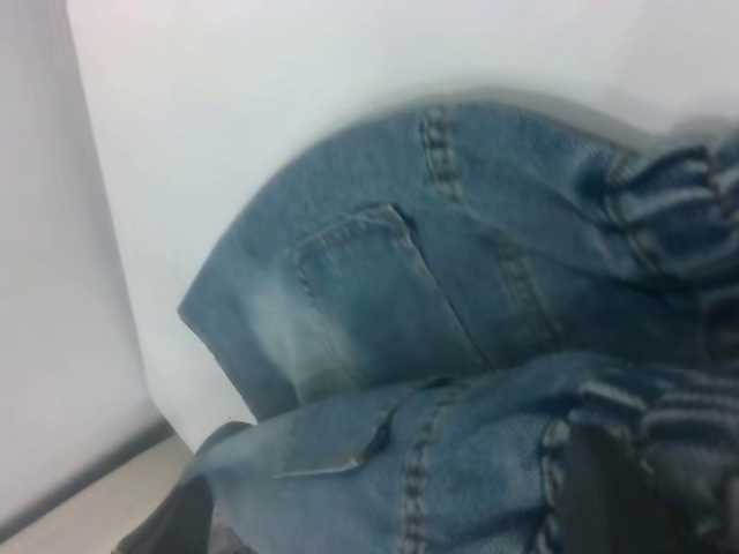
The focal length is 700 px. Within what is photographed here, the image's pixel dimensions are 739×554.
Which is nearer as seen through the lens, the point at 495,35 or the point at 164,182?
the point at 495,35

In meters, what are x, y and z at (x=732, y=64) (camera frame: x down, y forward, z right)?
(-0.042, 0.134, 0.070)

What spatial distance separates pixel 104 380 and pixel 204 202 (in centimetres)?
57.2

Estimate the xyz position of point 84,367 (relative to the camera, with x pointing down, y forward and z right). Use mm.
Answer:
(98, 816, -320)

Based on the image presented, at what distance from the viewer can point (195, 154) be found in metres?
0.353

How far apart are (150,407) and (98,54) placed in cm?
75.4

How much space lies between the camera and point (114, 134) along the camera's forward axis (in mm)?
431

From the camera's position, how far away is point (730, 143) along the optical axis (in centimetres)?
14.1

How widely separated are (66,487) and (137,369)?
0.278 m

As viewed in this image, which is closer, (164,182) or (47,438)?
(164,182)

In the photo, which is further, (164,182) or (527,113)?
(164,182)

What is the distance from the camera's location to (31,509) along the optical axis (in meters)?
1.020

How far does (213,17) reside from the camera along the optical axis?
26.6 cm

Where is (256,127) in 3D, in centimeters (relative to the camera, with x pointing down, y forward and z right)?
(-6.4, 29.0, -4.4)

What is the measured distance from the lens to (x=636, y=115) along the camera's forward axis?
156 millimetres

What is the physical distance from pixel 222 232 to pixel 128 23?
0.375 ft

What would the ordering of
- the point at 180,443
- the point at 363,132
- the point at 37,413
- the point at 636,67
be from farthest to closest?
the point at 180,443
the point at 37,413
the point at 363,132
the point at 636,67

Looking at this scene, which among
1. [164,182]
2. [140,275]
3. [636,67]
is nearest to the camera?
[636,67]

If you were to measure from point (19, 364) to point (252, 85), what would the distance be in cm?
56.5

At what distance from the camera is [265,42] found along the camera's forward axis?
249mm

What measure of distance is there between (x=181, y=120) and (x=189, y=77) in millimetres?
37

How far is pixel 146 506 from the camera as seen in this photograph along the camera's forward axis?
1061 millimetres

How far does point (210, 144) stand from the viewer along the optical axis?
334 millimetres
